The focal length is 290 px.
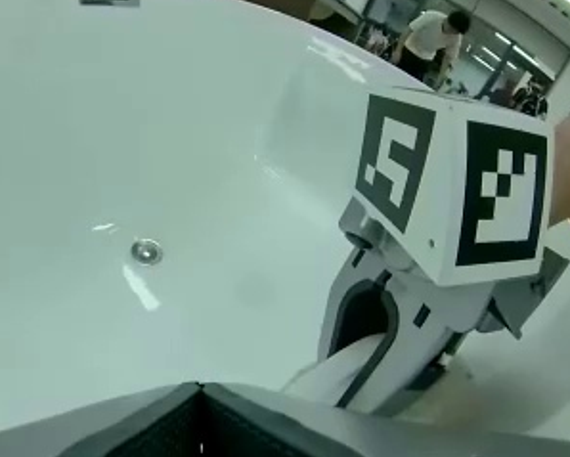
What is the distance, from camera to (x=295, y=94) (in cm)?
89.6

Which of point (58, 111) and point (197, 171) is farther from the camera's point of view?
point (197, 171)

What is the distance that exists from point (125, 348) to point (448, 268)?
436mm

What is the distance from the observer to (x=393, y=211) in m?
0.140

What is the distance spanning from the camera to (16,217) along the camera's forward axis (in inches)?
12.87

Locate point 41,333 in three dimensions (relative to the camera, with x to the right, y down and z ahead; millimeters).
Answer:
(-354, 161, 311)

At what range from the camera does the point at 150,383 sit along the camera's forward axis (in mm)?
359

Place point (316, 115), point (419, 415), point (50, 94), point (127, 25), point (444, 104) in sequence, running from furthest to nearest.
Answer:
point (316, 115) → point (127, 25) → point (50, 94) → point (419, 415) → point (444, 104)

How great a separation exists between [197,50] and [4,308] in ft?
1.986

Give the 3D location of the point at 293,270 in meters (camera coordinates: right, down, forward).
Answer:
(0.022, 0.098, 0.683)

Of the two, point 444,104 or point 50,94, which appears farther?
point 50,94

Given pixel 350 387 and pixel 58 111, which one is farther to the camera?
pixel 58 111

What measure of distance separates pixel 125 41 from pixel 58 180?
0.858 feet

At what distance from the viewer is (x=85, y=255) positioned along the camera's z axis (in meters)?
0.439

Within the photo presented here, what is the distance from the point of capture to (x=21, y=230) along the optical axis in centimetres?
34.3

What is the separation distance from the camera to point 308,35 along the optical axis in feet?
2.809

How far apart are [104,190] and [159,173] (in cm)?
14.4

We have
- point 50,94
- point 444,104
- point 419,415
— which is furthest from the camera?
point 50,94

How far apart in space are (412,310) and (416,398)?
0.059 meters

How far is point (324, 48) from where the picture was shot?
855 millimetres

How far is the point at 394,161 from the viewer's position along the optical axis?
13.6 centimetres

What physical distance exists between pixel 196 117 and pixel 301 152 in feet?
1.290

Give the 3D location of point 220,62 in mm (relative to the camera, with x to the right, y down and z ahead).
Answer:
(-127, -382, 600)
